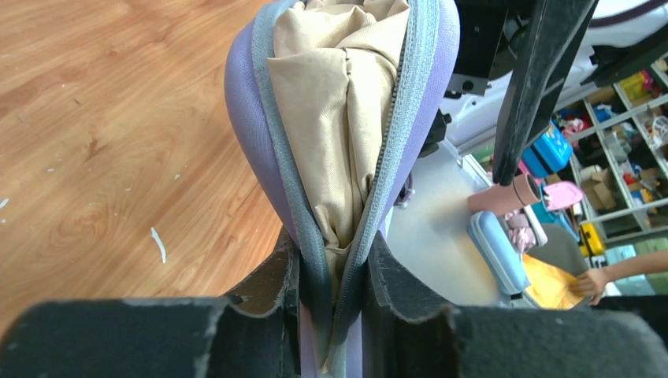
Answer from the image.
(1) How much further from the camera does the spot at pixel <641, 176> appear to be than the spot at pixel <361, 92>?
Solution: The depth offset of the spot at pixel <641, 176> relative to the spot at pixel <361, 92> is 4.063 m.
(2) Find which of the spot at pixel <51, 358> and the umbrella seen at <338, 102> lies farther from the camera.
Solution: Of the spot at pixel <51, 358> and the umbrella seen at <338, 102>, the one with the larger depth is the umbrella seen at <338, 102>.
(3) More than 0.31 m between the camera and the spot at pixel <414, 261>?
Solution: Yep
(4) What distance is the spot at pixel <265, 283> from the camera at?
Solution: The distance from the camera to the spot at pixel <265, 283> is 0.085 m.
